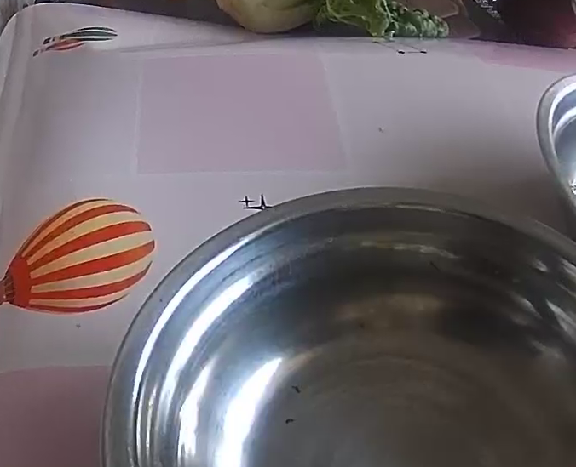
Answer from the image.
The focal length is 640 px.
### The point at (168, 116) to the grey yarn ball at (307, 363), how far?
I can't find the grey yarn ball in this picture.

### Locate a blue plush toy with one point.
There isn't a blue plush toy in this view.

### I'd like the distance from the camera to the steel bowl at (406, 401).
18.7 centimetres.

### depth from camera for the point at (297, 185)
29.8 centimetres.

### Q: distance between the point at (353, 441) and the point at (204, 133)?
18.9 centimetres.

